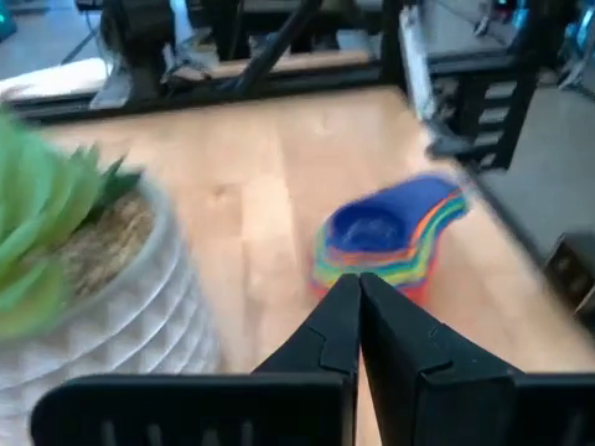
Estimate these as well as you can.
Not the pixel distance, the real one: how far is the point at (25, 92) from the point at (350, 140), in mm? Use a full sentence. -> The point at (350, 140) lies at a distance from the point at (25, 92) of about 529 millimetres.
Which sits in front relative to the camera, the point at (508, 328) or the point at (25, 92)? Use a full sentence. -> In the depth comparison of the point at (508, 328) and the point at (25, 92), the closer one is the point at (508, 328).
What's the 3D distance the point at (269, 169) to the point at (508, 328), in mm? Use a full sentence. -> The straight-line distance between the point at (269, 169) and the point at (508, 328) is 287 millimetres.
I need the actual distance from the point at (534, 294) to the point at (590, 297), not the on-screen one. Answer in mm. Use a full sentence. -> Measured in 3D, the distance from the point at (534, 294) to the point at (590, 297) is 44 millimetres.
What is the distance between the camera and the point at (534, 294), in mm? Use a full sentence. -> The camera is separated from the point at (534, 294) by 287 millimetres.
Does the point at (350, 140) lie farther from the camera than the point at (590, 297)? Reply YES or NO. -> YES.
